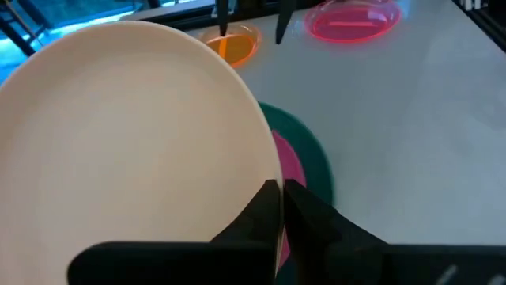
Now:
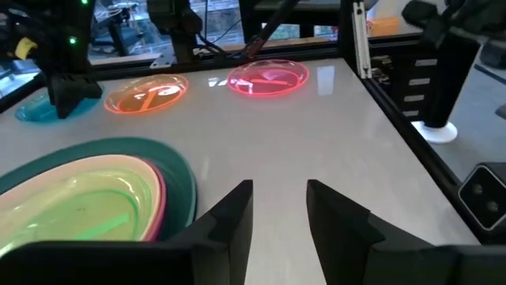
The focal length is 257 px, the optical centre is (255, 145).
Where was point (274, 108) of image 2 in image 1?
[367, 56]
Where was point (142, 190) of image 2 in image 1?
hidden
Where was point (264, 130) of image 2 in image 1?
[363, 82]
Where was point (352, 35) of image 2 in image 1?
out of view
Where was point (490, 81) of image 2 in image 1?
out of view
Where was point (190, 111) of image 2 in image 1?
[272, 64]
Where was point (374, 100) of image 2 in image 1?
[489, 37]
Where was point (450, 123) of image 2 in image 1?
out of view
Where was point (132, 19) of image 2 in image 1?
out of view
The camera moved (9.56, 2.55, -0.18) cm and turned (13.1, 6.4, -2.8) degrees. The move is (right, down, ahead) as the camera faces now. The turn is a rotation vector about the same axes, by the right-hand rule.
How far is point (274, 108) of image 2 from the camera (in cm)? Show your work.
Match in image 1: (367, 56)
Lens distortion: small
Corrected for the turn = (367, 56) rotated by (-13.1, -6.4, 2.8) degrees = (332, 125)
Disparity in x = 332 - 274 = 58 px
Pixels from centre = 332 - 255 = 77 px
Depth = (focal length * move right - pixels from centre * move ahead) / disparity = (257 * 9.56 - 77 * (-0.18)) / 58 = (2456.92 - (-13.86)) / 58 = 2470.78 / 58 = 42.6 cm
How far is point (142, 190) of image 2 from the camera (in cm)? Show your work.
Match in image 1: hidden, so can't triangulate
Estimated depth ~ 24.0 cm
